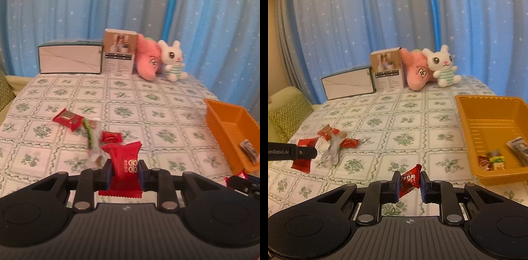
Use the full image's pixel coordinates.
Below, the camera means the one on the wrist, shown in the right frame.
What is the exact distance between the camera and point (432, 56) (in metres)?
0.563

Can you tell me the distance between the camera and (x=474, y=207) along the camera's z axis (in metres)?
0.061

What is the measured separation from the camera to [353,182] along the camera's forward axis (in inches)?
10.95

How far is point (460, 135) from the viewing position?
0.338 meters

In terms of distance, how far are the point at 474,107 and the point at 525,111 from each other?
14.9 cm

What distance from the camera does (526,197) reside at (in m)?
0.167

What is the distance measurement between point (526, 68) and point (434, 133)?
731 millimetres

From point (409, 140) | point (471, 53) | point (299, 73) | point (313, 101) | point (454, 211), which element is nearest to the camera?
point (454, 211)

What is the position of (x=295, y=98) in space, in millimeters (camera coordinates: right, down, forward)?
(-946, -304, 1141)

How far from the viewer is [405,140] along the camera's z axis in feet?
1.182

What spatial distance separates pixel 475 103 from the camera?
364 mm

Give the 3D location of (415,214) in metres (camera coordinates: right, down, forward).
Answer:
(0.025, 0.128, 0.204)

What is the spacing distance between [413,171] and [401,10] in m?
0.914

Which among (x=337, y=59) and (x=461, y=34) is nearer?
(x=461, y=34)

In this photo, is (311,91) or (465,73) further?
(311,91)

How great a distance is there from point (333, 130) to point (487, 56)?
0.842 meters

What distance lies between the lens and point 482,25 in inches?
22.84
